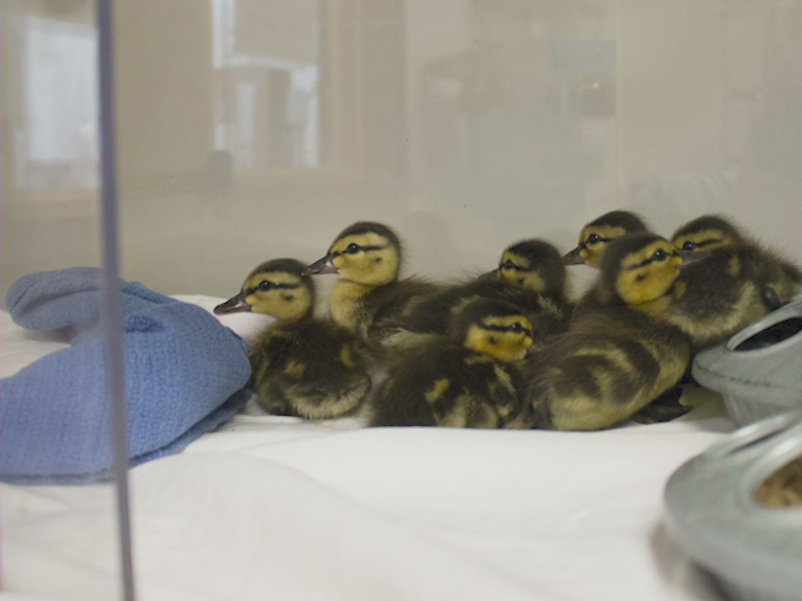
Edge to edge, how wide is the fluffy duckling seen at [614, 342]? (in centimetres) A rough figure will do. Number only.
6
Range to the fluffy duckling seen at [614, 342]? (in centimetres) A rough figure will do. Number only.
72
